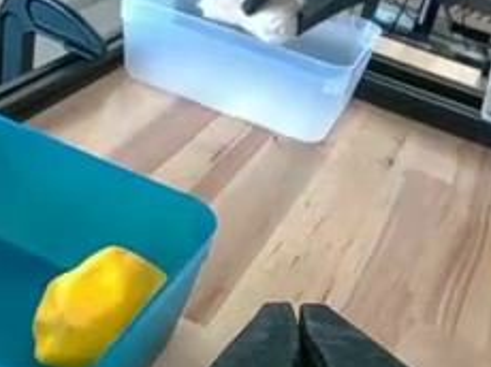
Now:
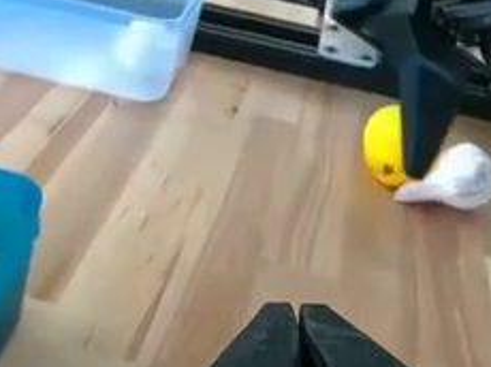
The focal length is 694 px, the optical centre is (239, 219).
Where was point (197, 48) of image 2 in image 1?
[359, 95]
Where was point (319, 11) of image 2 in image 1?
[482, 73]
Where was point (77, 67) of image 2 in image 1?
[244, 100]
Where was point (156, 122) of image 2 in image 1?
[314, 163]
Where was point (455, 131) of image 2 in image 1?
out of view
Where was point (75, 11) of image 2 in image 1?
[253, 48]
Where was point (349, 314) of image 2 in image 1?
out of view
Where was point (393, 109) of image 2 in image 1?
out of view
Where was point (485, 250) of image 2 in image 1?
out of view
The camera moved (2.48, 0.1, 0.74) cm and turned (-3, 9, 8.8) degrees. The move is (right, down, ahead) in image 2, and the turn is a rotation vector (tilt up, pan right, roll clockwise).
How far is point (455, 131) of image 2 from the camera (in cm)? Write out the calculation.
Same point in image 1: out of view, so can't triangulate
Estimated depth ≈ 55.8 cm
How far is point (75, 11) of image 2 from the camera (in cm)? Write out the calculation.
Same point in image 1: (253, 48)
Lens distortion: small
Without the rotation = (253, 48) rotated by (3, -9, -8.8) degrees = (113, 15)
Disparity in x = 113 - 75 = 38 px
Pixels from centre = 113 - 239 = -126 px
Depth = (focal length × move right - pixels from centre × move ahead) / disparity = (694 × 2.48 - (-126) × 0.74) / 38 = (1721.12 - (-93.24)) / 38 = 1814.36 / 38 = 47.7 cm
